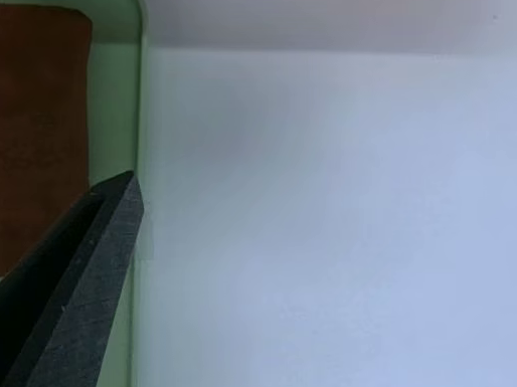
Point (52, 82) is fifty-one millimetres above the table.
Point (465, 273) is zero millimetres above the table.
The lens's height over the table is three hundred fifty-six millimetres.
